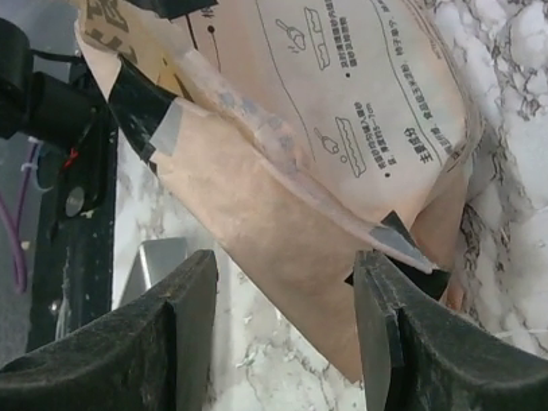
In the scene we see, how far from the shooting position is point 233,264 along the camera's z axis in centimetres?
37.1

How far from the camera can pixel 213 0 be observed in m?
0.176

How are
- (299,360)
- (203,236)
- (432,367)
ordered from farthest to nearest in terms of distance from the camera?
(203,236), (299,360), (432,367)

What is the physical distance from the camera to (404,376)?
0.078 meters

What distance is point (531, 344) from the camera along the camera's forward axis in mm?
235

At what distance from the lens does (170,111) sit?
153 mm

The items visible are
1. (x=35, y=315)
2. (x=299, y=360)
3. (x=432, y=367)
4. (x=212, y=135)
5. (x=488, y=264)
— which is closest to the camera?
(x=432, y=367)

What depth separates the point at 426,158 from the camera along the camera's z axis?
0.662 feet

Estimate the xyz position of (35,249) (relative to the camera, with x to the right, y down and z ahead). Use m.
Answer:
(-0.243, 0.045, 0.557)

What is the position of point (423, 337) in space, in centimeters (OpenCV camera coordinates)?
(2.4, 2.1, 8.3)

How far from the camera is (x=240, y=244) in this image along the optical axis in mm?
160

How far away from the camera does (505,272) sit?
0.250 metres

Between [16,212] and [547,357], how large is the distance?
1.842 ft

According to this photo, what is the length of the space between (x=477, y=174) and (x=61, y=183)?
1.404 ft

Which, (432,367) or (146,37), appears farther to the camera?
(146,37)

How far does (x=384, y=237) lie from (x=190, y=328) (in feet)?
0.283

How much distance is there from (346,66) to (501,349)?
14.8 centimetres

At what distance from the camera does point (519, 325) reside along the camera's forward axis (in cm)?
24.0

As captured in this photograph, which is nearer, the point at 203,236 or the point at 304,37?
the point at 304,37

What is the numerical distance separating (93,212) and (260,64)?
369mm

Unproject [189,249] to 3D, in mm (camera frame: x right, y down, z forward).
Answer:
(-63, 33, 401)

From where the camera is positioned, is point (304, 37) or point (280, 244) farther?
point (304, 37)

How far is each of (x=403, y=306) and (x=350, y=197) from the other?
9.7cm
